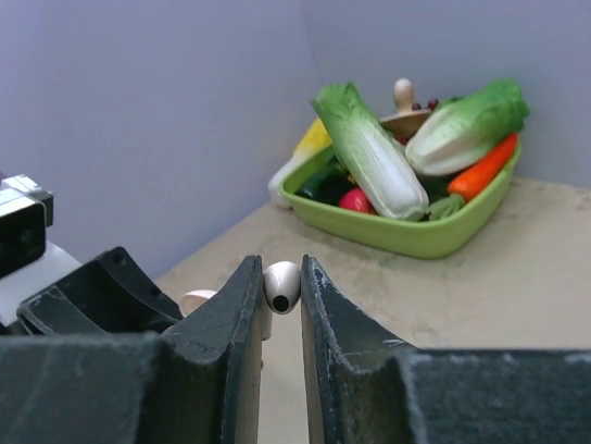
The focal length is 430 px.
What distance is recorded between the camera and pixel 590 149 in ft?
1.99

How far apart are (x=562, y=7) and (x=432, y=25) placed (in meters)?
0.19

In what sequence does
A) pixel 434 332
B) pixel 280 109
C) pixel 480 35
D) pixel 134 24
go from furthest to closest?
pixel 280 109 > pixel 134 24 > pixel 480 35 > pixel 434 332

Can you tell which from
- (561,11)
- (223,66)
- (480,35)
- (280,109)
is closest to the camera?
(561,11)

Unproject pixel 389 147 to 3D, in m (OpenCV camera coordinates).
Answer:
(0.136, -0.108, 0.621)

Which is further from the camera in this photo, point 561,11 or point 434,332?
point 561,11

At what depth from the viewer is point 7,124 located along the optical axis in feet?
1.98

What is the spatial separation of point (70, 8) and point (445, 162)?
0.59m

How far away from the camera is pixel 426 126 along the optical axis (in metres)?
0.61

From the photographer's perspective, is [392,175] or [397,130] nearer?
[392,175]

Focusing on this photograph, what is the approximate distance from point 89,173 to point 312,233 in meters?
0.39

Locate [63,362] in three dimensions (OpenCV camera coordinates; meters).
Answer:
(-0.018, 0.011, 0.032)

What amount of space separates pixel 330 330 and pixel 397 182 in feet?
1.73

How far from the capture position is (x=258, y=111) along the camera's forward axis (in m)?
0.86

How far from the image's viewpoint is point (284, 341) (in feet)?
1.85

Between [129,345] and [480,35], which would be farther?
[480,35]

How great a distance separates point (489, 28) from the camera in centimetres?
61.4

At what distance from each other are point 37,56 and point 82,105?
88 millimetres

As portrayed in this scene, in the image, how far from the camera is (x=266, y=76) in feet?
2.81

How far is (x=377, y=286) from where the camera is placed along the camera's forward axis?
596 millimetres

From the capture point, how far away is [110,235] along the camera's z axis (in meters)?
0.73

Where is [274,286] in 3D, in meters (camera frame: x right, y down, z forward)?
(-0.007, 0.021, 0.137)

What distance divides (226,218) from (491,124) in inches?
20.37
